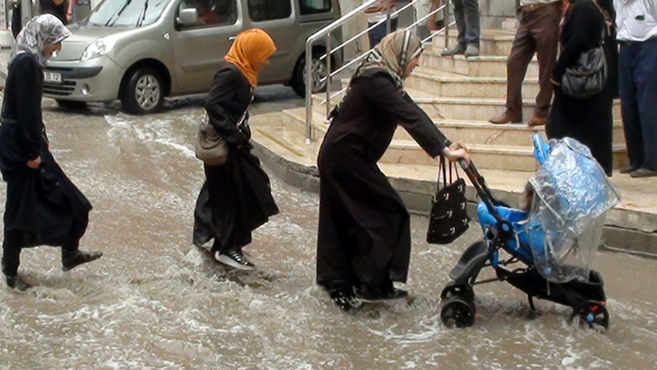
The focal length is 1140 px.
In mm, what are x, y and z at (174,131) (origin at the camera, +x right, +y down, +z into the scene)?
(-1842, -635, 13645)

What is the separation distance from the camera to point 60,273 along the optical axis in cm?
744

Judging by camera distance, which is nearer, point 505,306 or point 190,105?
point 505,306

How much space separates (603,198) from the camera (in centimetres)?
590

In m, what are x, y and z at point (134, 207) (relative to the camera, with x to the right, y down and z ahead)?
(-1.63, 0.19, 9.56)

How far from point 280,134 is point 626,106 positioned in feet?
14.7

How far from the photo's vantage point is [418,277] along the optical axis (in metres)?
7.40

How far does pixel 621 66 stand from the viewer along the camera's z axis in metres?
9.38

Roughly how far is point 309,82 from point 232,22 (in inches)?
172

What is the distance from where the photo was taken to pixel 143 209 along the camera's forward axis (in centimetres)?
945

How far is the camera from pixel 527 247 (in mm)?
6052

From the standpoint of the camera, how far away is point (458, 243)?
332 inches

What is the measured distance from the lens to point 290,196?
33.3 ft

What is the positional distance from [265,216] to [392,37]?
162cm

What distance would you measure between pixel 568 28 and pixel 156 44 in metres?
7.61

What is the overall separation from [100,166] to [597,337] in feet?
21.6

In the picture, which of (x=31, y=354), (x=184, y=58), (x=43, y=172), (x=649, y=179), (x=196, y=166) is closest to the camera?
(x=31, y=354)

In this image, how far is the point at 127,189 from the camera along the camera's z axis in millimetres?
10309

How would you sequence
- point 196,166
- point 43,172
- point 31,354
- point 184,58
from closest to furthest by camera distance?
1. point 31,354
2. point 43,172
3. point 196,166
4. point 184,58

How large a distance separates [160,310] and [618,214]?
350 centimetres

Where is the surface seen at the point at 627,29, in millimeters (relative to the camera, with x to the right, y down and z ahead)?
(2405, -1252, 9199)

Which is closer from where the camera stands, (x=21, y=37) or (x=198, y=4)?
(x=21, y=37)

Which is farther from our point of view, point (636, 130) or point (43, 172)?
point (636, 130)
